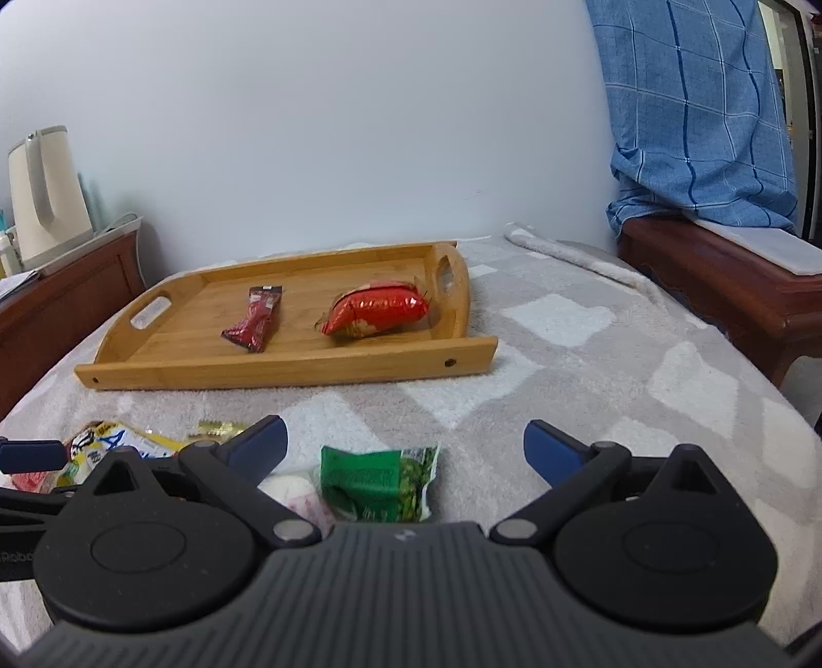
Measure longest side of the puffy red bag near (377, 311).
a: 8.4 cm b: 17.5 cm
a: 8.4 cm
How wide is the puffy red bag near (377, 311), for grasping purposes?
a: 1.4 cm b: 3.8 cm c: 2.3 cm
b: 3.8 cm
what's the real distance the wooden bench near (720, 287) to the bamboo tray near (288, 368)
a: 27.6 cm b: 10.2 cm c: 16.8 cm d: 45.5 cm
d: 45.5 cm
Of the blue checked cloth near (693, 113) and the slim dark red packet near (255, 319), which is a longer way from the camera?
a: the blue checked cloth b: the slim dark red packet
a: the blue checked cloth
